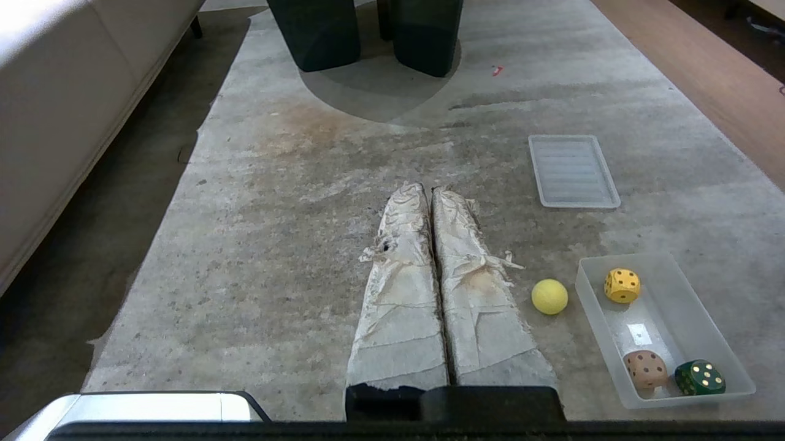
For the dark green die at x=699, y=378 to get to the ball, it must be dragged across the image to the left.
the on-screen vertical direction for getting the ball to the pinkish-brown die at x=647, y=369 is down
the on-screen vertical direction for getting the dark green die at x=699, y=378 to the yellow die at x=622, y=282 is up
